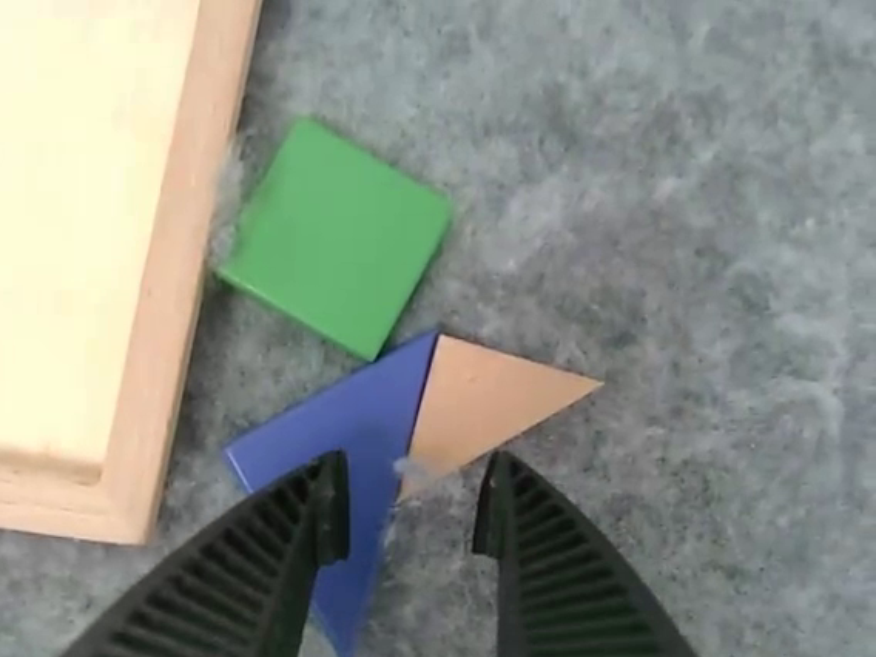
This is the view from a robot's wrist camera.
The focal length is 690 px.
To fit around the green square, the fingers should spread 1.4 inches.
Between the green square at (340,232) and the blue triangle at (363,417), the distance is 1.4 inches.
